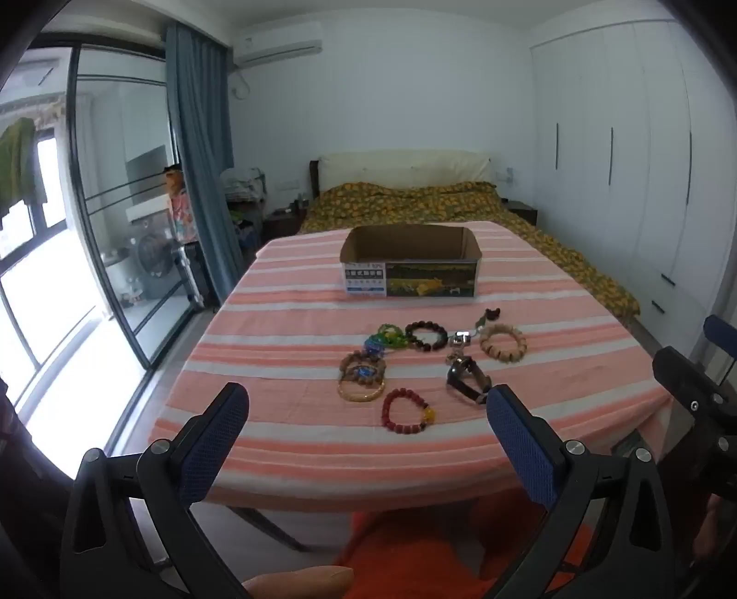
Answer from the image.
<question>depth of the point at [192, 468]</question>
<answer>0.065 m</answer>
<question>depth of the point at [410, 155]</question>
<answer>2.362 m</answer>
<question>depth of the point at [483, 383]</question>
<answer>0.361 m</answer>
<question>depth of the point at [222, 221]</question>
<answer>1.891 m</answer>
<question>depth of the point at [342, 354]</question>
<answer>0.455 m</answer>
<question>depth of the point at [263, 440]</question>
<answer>0.316 m</answer>
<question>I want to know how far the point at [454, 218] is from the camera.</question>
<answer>2.130 m</answer>
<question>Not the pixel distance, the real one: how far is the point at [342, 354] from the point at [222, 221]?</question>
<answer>1.914 m</answer>
